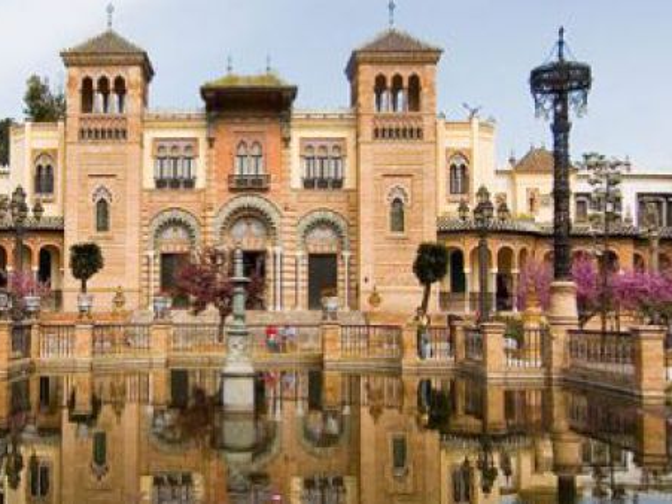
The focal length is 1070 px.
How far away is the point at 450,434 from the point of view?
1237 cm

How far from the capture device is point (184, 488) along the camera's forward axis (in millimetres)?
8706

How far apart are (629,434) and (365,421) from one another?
10.2 feet

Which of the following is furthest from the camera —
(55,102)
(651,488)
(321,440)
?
(55,102)

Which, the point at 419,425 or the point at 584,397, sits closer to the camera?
the point at 419,425

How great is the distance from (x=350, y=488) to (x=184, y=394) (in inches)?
344

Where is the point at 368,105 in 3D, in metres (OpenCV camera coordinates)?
(1.39, -6.32, 46.51)

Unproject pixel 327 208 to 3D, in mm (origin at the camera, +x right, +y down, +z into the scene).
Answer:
(-402, -1918, 46955)

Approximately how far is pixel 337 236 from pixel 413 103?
6685mm

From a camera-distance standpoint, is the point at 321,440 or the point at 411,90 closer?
the point at 321,440

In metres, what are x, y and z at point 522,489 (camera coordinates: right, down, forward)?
(1.52, 1.95, 8.98)

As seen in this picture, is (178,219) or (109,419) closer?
(109,419)

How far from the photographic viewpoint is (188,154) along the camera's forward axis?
4674 centimetres

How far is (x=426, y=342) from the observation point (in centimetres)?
2408

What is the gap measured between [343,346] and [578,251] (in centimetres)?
2717

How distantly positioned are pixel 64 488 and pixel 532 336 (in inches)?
527

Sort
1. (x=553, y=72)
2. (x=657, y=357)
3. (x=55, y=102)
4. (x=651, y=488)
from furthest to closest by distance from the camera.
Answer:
(x=55, y=102), (x=553, y=72), (x=657, y=357), (x=651, y=488)

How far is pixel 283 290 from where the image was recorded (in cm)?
4654

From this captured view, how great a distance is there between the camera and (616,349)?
1809 centimetres

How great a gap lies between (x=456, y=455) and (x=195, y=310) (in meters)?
27.4

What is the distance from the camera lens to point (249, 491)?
28.1ft

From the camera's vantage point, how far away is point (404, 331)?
2347cm

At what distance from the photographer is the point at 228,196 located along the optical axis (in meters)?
46.6
